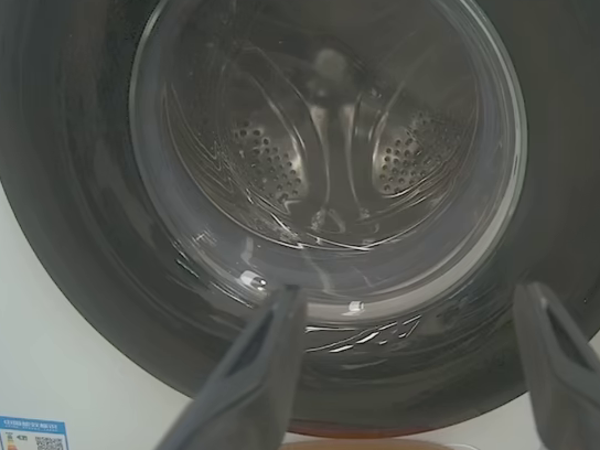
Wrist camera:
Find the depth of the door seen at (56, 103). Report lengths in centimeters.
It's about 43.6 cm away.
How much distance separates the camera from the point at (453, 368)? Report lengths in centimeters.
About 47.4 cm from the camera.
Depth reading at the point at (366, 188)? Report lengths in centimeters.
Roughly 51.4 cm.
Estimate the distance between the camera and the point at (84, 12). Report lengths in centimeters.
It's 41.1 cm away.
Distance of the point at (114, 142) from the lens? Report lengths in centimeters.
Roughly 46.6 cm.
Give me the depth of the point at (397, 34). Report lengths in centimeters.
Depth: 42.9 cm.
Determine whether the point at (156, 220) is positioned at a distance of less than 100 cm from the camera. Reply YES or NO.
YES
